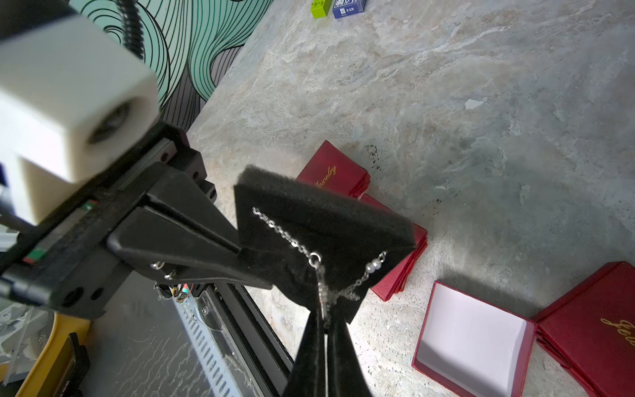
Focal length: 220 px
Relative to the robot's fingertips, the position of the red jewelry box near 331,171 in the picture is higher.
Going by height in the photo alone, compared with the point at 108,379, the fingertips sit higher.
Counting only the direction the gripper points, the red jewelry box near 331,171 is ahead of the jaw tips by 22.7 centimeters.
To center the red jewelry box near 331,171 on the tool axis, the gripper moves 1.0 centimeters right and 2.1 centimeters down.
